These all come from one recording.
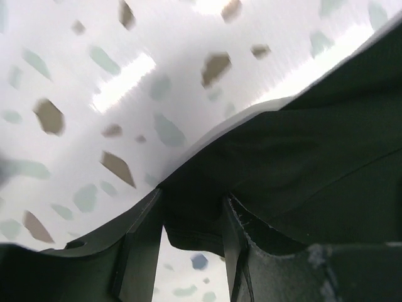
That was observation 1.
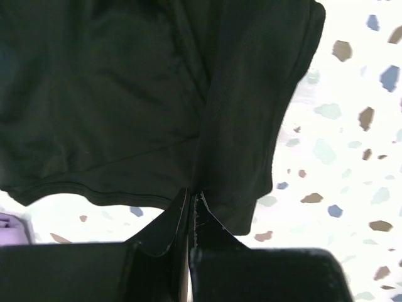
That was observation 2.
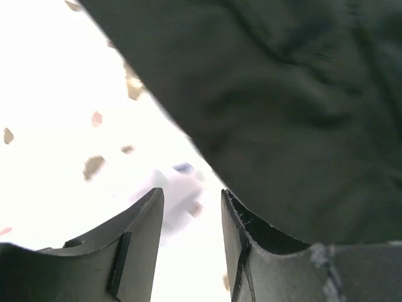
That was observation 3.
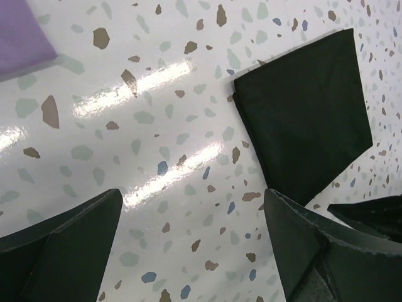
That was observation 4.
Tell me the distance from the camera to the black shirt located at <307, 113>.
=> roughly 13.6 inches
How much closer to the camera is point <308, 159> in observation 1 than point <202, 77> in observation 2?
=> 2.1 inches
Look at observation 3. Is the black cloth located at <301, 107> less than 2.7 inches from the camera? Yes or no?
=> no
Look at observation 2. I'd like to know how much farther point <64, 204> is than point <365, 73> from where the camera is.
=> roughly 3.4 inches
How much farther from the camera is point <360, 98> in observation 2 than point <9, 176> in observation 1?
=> 1.7 inches
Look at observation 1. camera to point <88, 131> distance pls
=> roughly 5.3 inches
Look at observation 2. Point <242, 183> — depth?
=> roughly 7.7 inches
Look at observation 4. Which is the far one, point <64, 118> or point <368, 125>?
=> point <368, 125>
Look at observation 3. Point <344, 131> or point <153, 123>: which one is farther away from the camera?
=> point <344, 131>
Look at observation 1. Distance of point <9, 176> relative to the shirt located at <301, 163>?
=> roughly 6.7 inches
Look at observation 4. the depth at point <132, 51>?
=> roughly 9.2 inches
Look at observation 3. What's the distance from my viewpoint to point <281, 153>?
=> roughly 7.0 inches
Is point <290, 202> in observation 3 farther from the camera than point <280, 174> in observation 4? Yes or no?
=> no
